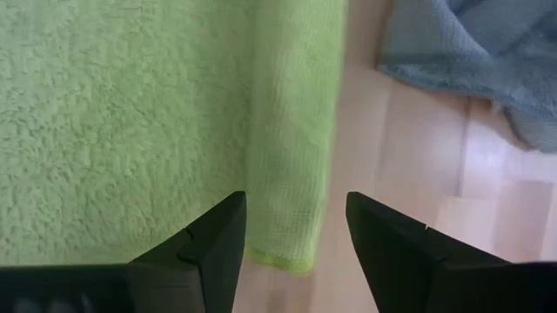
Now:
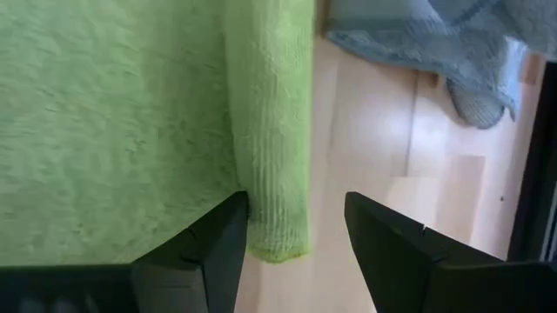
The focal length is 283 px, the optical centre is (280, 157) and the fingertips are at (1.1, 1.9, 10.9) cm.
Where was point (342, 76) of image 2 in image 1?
[393, 102]
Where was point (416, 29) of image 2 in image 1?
[459, 62]
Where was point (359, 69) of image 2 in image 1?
[411, 96]
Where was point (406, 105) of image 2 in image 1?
[458, 128]
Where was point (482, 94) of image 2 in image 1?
[542, 118]
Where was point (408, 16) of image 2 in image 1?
[451, 50]
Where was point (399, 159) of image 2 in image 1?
[450, 181]
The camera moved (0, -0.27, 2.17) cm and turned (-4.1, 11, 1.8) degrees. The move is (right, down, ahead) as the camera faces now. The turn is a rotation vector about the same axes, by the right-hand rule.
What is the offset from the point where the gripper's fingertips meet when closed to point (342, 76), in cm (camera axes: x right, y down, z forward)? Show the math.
In image 1: (393, 102)
Lens distortion: small
Without the rotation = (393, 102) rotated by (4.1, -11, -1.8) degrees = (333, 82)
Parallax in x = 333 − 342 = -9 px, too small to triangulate
Estimated depth ≈ 13.4 cm
Right of the camera = (x − centre x) × depth / focal length = (342 − 280) × 13.4 / 283 = 2.9 cm
Down from the camera = (y − centre y) × depth / focal length = (76 − 157) × 13.4 / 283 = -3.8 cm
Offset = (right, down, depth) − fingertips = (2.9, -3.8, 13.4) − (1.1, 1.9, 10.9) = (1.8, -5.7, 2.5) cm
Between the fingers? no
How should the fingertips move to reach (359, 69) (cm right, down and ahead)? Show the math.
In image 1: (411, 96)
Lens distortion: small, but there's too little parallax to triangulate reliably
Estimated depth ≈ 13.8 cm
Right of the camera = (x − centre x) × depth / focal length = (359 − 280) × 13.8 / 283 = 3.9 cm
Down from the camera = (y − centre y) × depth / focal length = (69 − 157) × 13.8 / 283 = -4.3 cm
Offset = (right, down, depth) − fingertips = (3.9, -4.3, 13.8) − (1.1, 1.9, 10.9) = (2.8, -6.2, 2.9) cm
Between the fingers? no
